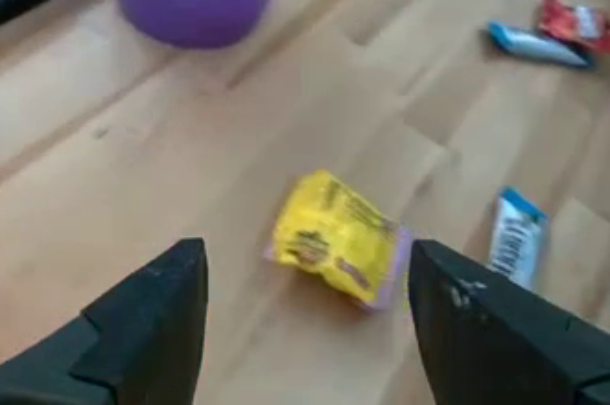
Question: If a laser pointer's dot moved from the yellow packet at column 336, row 238 to the slim blue-and-white candy bar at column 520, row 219 on a screen displaying this picture, would it travel right or left?
Answer: Right.

Question: Swiping on a touchscreen showing this image from the yellow packet at column 336, row 238 straight over to the slim blue-and-white candy bar, would the swipe go right or left?
Answer: Right.

